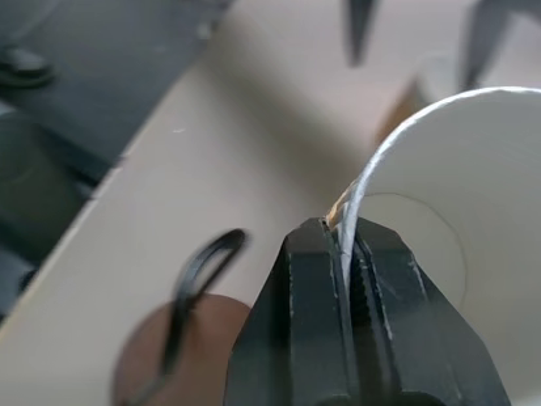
Query: depth of pixel (254, 147)
Reply in plain English.
Result: I'd estimate 15.0 inches.
Query: How far from the camera would you say pixel (345, 321) is? Reply in plain English.
Result: The camera is 2.5 inches from pixel (345, 321).
Query: What's the distance to pixel (410, 96) from the camera position? Reply in plain English.
Result: Depth: 14.7 inches.
